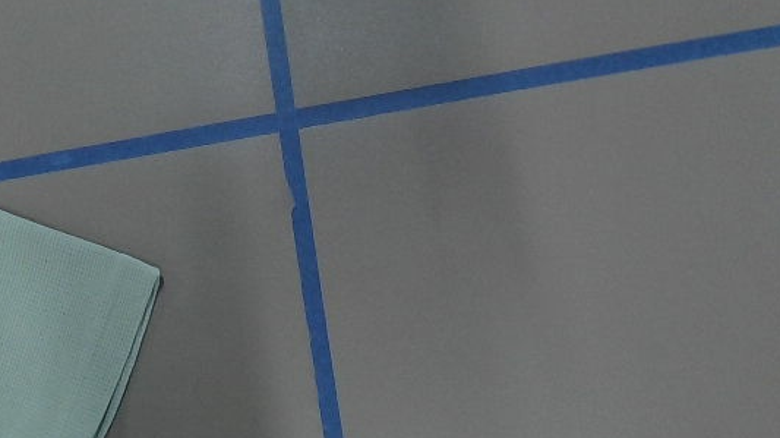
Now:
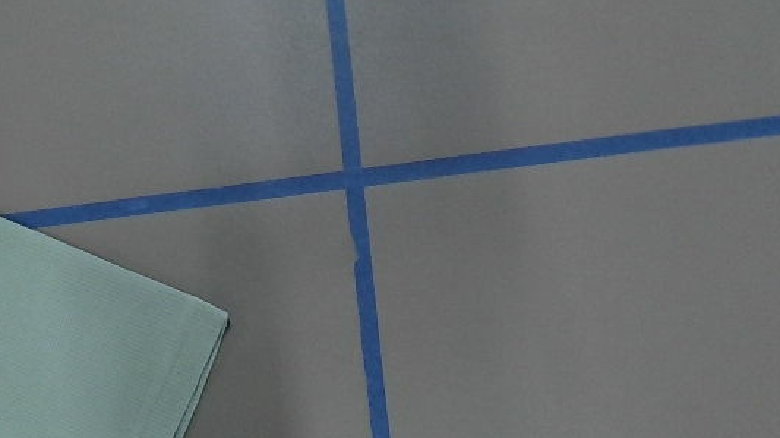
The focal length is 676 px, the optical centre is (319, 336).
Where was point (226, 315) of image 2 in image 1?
[157, 273]
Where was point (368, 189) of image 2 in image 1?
[303, 132]
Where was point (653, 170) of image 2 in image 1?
[605, 98]
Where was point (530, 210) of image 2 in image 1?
[475, 146]
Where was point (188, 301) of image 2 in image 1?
[117, 259]
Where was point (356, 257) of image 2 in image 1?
[293, 204]
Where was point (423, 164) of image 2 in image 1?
[360, 102]
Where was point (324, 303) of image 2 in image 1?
[261, 256]
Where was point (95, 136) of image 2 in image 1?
[11, 88]
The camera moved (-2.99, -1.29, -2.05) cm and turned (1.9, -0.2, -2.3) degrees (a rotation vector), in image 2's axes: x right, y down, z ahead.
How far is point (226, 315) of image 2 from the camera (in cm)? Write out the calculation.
Match in image 1: (157, 273)
Lens distortion: small
Corrected for the turn = (157, 273) rotated by (-1.9, 0.2, 2.3) degrees = (162, 289)
Disparity in x = 162 − 226 = -64 px
Pixels from centre = 162 − 319 = -157 px
Depth = (focal length × move right − pixels from centre × move ahead) ÷ disparity = (676 × (-2.99) − (-157) × (-2.05)) ÷ (-64) = (-2021.24 − 321.85) ÷ (-64) = -2343.09 ÷ (-64) = 36.6 cm
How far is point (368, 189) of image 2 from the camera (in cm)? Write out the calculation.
Match in image 1: (303, 132)
Lens distortion: small
Corrected for the turn = (303, 132) rotated by (-1.9, 0.2, 2.3) degrees = (313, 156)
Disparity in x = 313 − 368 = -55 px
Pixels from centre = 313 − 319 = -6 px
Depth = (focal length × move right − pixels from centre × move ahead) ÷ disparity = (676 × (-2.99) − (-6) × (-2.05)) ÷ (-55) = (-2021.24 − 12.3) ÷ (-55) = -2033.54 ÷ (-55) = 37.0 cm
